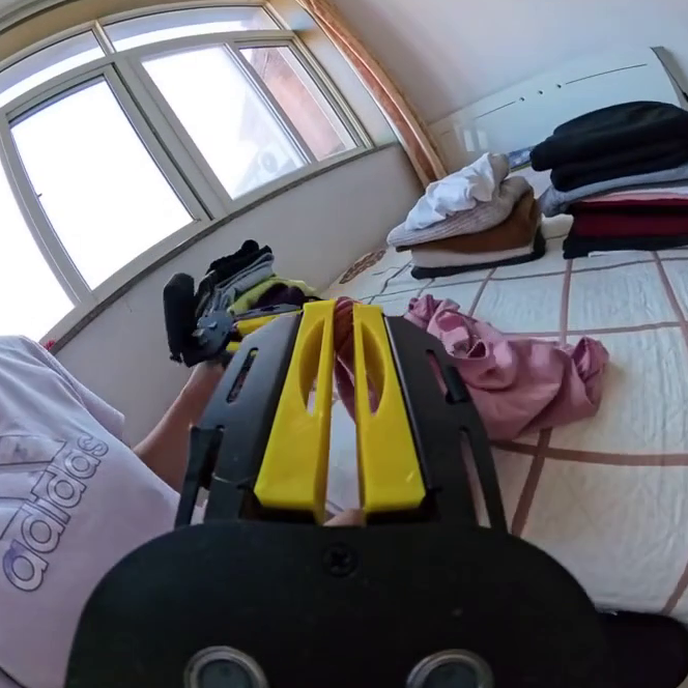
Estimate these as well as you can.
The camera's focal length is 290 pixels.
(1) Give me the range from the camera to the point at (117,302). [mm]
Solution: About 907 mm.
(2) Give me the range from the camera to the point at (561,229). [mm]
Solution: About 632 mm.
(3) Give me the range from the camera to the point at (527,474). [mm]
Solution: About 262 mm.
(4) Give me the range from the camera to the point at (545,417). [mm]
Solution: About 282 mm.
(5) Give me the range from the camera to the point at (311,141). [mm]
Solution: About 1821 mm.
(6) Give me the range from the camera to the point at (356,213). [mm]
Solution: About 1637 mm.
